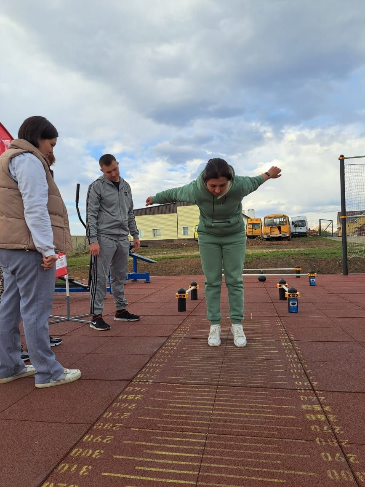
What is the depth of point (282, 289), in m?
5.61
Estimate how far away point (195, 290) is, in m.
5.81
